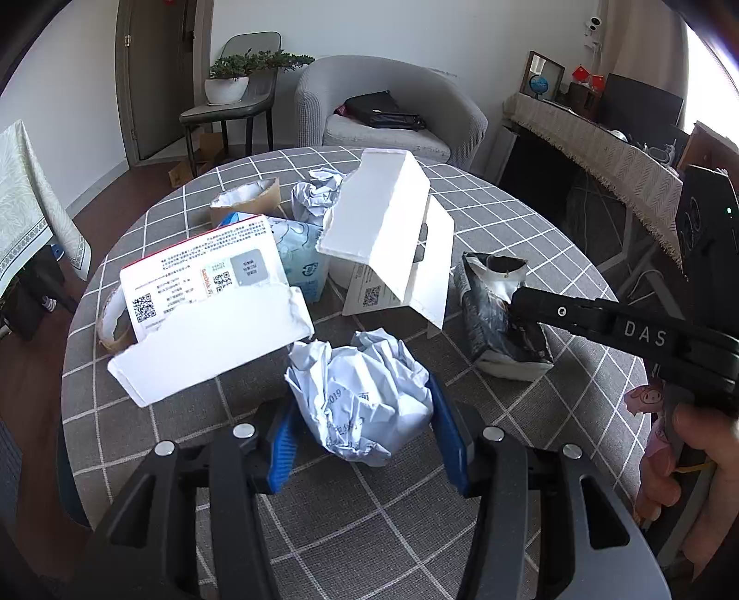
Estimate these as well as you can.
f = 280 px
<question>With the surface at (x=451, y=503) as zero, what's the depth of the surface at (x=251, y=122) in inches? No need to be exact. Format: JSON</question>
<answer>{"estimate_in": 35}</answer>
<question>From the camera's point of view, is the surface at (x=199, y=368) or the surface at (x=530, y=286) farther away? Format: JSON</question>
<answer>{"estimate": "surface at (x=530, y=286)"}</answer>
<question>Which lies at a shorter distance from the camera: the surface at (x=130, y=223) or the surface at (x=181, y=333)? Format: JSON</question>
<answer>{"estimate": "surface at (x=181, y=333)"}</answer>
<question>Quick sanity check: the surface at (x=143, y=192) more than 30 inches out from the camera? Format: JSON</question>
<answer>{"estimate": true}</answer>
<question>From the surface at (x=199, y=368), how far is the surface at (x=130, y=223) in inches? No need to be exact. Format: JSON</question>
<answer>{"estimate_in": 60}</answer>
